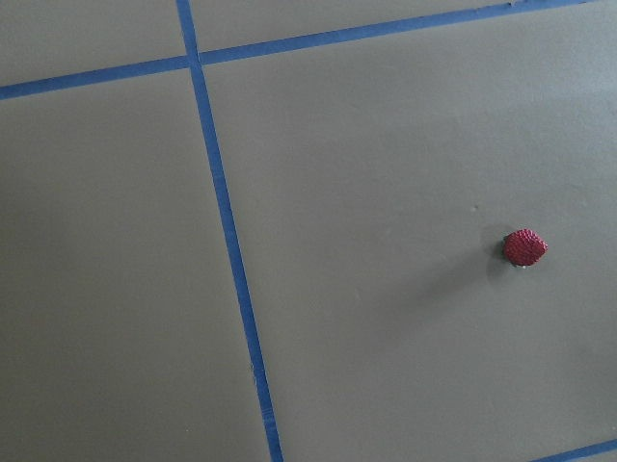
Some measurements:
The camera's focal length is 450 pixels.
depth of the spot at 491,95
37.2 centimetres

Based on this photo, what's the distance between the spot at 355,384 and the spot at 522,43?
31.6 centimetres

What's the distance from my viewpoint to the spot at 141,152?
34.9 centimetres

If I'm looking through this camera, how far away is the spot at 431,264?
37.4 centimetres

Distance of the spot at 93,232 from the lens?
34.8 centimetres

